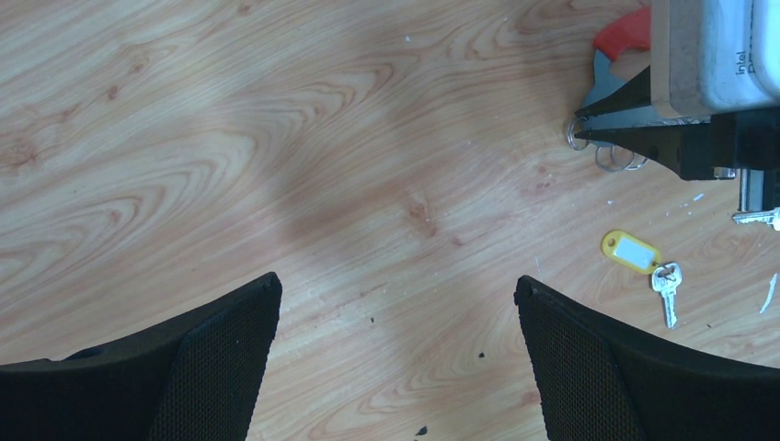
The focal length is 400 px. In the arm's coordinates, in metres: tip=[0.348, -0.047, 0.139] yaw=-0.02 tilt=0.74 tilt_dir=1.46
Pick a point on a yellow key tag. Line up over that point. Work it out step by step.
Yellow key tag: at (624, 248)
Where the gripper would land: (381, 225)
Gap right in the picture ~ 0.180 m
Gap up in the picture ~ -0.015 m
Picture right, in the arm's axes = (cos(yaw), sin(yaw)) = (cos(-0.02), sin(-0.02)) = (1.000, -0.020)
Picture up, in the arm's axes = (-sin(yaw), cos(yaw)) = (0.020, 1.000)
Move = gap right * picture right + gap up * picture up = 0.180 * (1.000, -0.020) + (-0.015) * (0.020, 1.000) = (0.180, -0.019) m
Target = tip + move = (0.348, -0.047) + (0.180, -0.019) = (0.528, -0.066) m
Distance to move = sqrt(0.180**2 + (-0.019)**2) = 0.181 m
Lined up before the move (within 0.02 m)? 0.181 >= 0.02, so no
